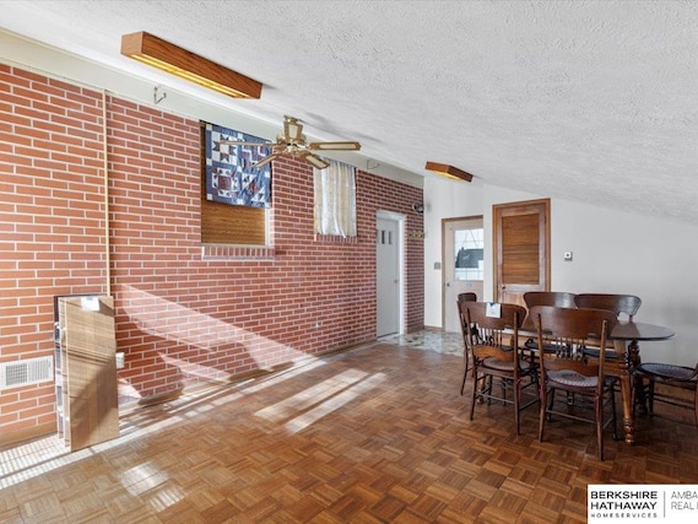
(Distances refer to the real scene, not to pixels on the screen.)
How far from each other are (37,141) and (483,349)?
3.72 metres

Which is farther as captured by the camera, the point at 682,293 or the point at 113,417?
the point at 682,293

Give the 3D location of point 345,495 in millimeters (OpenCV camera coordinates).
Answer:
(-21, 1271, 2017)

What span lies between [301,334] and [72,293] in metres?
2.48

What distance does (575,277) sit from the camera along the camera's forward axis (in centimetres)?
464

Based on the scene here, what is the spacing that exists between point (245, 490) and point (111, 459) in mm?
1038

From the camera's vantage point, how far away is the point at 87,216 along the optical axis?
9.62 ft

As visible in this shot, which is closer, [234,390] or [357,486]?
[357,486]

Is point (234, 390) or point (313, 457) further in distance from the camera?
point (234, 390)

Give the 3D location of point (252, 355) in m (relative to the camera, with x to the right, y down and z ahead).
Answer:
(-1.08, 1.04, 4.10)

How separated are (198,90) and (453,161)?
7.94ft

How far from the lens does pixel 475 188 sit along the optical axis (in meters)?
6.23

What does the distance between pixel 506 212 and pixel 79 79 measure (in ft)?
16.2

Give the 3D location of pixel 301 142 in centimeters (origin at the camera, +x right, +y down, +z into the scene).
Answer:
(-40, -99, 306)

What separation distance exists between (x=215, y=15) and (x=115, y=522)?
236 centimetres

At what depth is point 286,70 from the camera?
1.91 meters

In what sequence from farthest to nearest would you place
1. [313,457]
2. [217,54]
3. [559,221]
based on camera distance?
[559,221], [313,457], [217,54]

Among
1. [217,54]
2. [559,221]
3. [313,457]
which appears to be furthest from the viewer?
[559,221]

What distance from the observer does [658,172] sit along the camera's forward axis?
2027 mm

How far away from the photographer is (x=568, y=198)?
4.27 meters

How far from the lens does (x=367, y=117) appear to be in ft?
8.15

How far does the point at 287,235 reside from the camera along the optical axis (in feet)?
14.8

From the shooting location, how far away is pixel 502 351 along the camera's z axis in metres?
2.82
